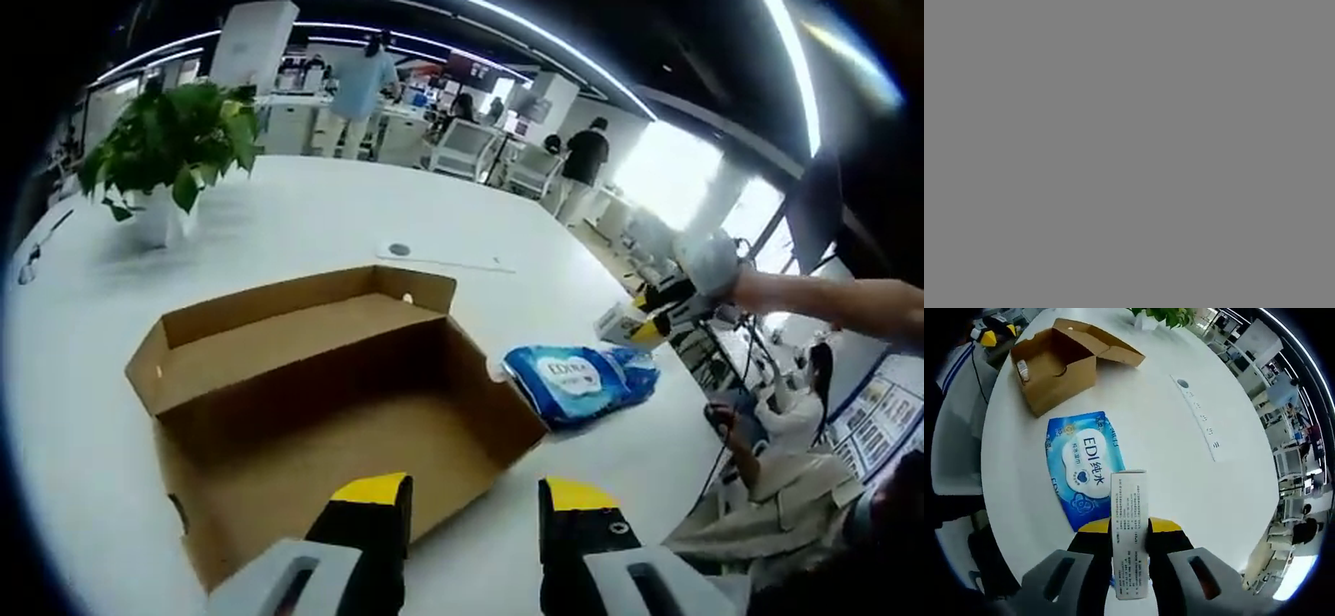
**What's the depth of point 1084,487 in this frame? A rough figure will do.**
18 cm.

**Who is nearer to the camera, the small white printed carton at pixel 1130,526 or point 1210,363?**
The small white printed carton at pixel 1130,526.

**Hey, which is nearer the camera, point 1130,364 or the blue wipes pack at pixel 1084,468?**
The blue wipes pack at pixel 1084,468.

**Which object lies further away from the lens, point 1061,538 or point 1111,365?**
Point 1111,365.

**Between point 1043,403 and point 1078,516, which is further from where the shot was taken?**
Point 1043,403.

**How far is the small white printed carton at pixel 1130,526 from the blue wipes pack at pixel 1084,468? A rough figure will do.**
12 cm.

**What's the straight distance from point 1111,365 over to point 1130,364? A rough figure will do.**
6 cm.

